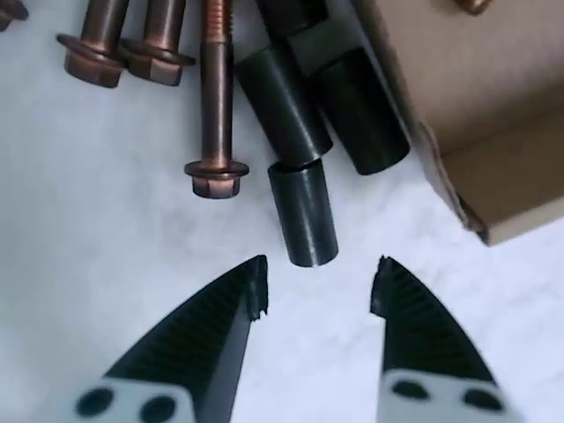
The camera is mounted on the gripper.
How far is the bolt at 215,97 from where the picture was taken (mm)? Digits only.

119

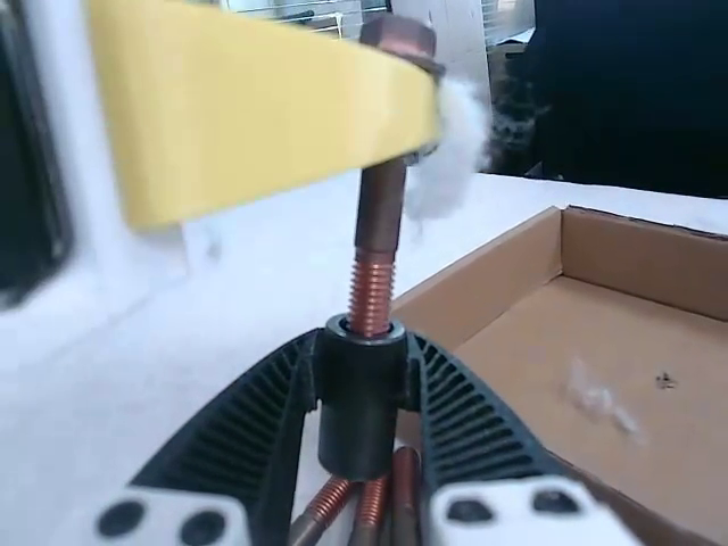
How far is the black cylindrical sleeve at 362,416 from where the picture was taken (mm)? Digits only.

126

